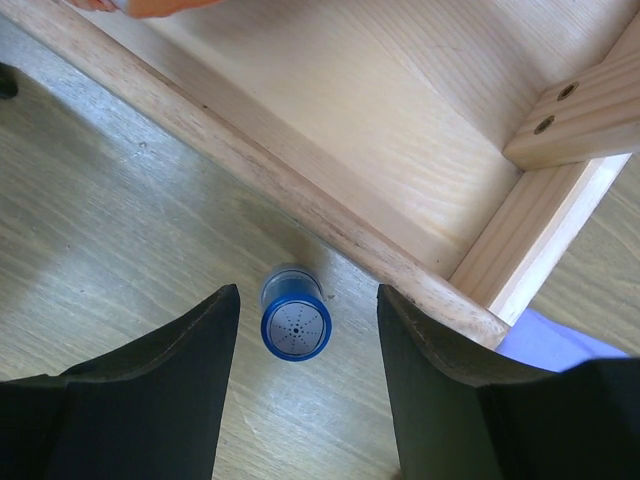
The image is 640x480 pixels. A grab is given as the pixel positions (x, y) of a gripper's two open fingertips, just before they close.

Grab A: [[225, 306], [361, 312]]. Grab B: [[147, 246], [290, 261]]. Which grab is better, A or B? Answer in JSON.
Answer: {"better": "A", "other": "finger_hits_object"}

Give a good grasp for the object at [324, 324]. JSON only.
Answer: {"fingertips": [[239, 316], [348, 300]]}

